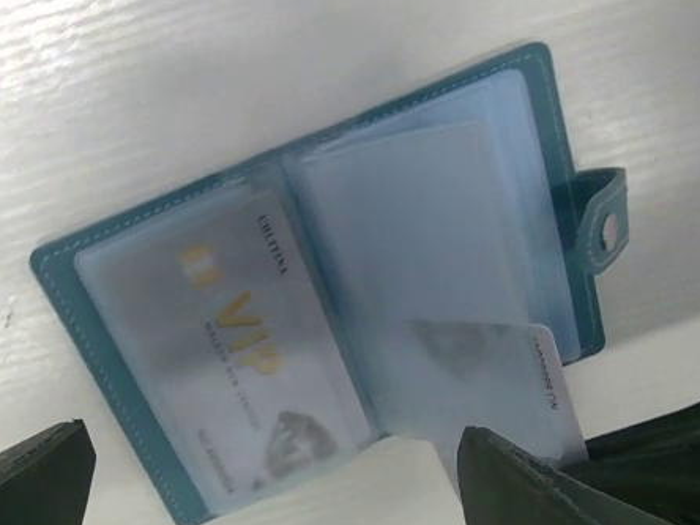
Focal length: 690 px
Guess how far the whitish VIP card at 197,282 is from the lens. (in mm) The depth is 195 millimeters.
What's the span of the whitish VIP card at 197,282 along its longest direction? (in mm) Best guess, 92 millimeters.
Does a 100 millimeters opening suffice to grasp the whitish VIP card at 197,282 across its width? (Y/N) Y
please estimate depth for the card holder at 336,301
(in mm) Close to 207 millimeters.
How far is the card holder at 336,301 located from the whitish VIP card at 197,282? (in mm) Looks like 42 millimeters.
